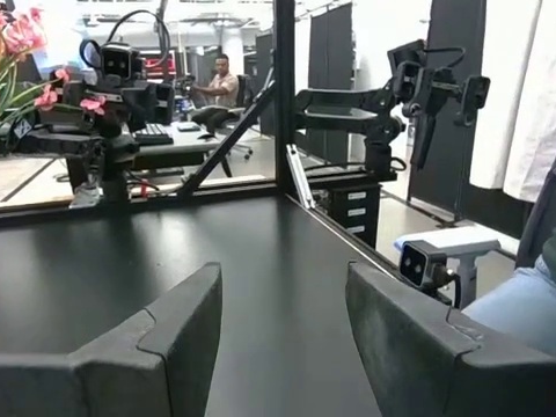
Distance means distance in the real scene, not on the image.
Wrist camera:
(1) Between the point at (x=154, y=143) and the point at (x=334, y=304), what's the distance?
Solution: approximately 83.0 cm
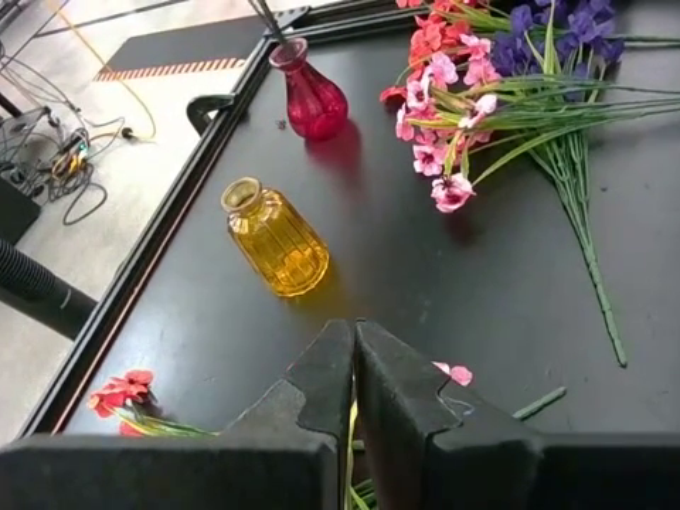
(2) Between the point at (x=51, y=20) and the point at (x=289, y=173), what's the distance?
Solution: approximately 529.6 cm
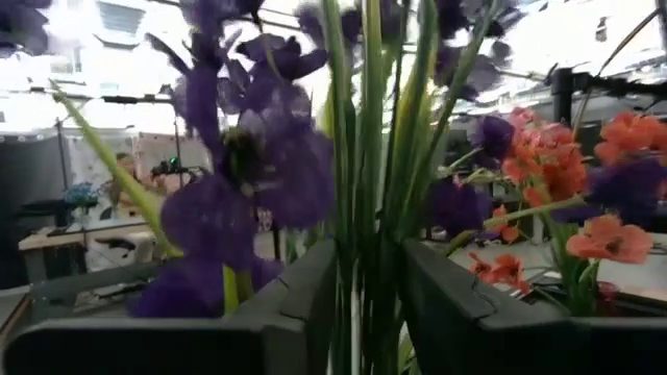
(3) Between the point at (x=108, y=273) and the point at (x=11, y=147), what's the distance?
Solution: approximately 127.6 cm
